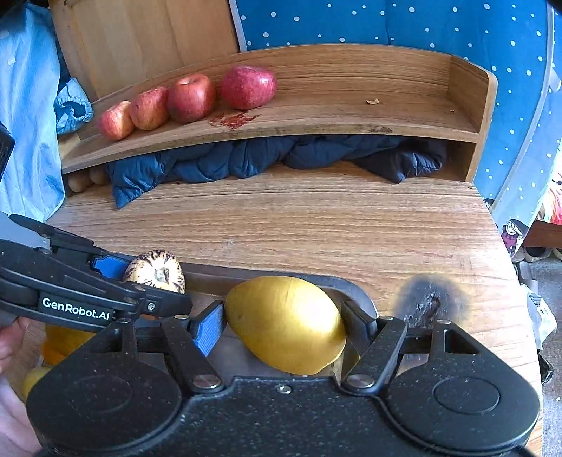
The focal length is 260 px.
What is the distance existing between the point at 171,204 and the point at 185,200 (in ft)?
0.06

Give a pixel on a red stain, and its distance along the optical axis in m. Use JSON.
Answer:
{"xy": [234, 120], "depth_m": 0.278}

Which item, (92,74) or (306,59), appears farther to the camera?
(92,74)

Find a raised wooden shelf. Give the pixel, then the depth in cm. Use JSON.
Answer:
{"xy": [351, 105], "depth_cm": 26.3}

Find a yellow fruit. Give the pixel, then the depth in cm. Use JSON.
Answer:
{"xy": [285, 323], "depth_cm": 10.9}

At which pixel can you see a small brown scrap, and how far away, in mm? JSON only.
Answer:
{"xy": [372, 102], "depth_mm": 263}

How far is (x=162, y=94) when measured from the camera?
0.28 m

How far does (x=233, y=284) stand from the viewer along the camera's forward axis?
0.653 feet

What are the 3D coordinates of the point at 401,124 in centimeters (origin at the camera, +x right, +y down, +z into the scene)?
(11.7, -11.7, 22.8)

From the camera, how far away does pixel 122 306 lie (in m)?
0.10

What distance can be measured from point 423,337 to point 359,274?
11.8cm

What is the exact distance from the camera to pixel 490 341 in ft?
0.46

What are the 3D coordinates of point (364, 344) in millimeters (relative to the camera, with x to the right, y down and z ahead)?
(32, 42, 98)

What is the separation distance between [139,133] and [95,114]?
0.543 ft

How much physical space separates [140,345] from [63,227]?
1.287ft

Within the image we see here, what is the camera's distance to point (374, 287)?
193 millimetres

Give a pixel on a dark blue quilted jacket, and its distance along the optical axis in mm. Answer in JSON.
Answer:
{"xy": [246, 158], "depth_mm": 297}

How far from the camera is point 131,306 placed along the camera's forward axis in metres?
0.11

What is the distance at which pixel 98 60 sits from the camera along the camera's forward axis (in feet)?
0.93

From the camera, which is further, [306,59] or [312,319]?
[306,59]

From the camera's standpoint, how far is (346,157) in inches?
11.56

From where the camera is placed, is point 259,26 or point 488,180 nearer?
point 259,26
